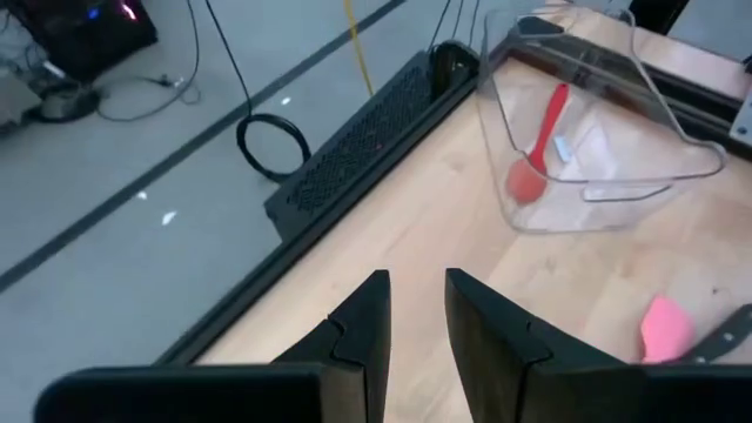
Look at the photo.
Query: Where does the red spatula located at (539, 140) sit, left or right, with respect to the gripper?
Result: right
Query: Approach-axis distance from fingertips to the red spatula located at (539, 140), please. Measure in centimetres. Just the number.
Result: 36.8
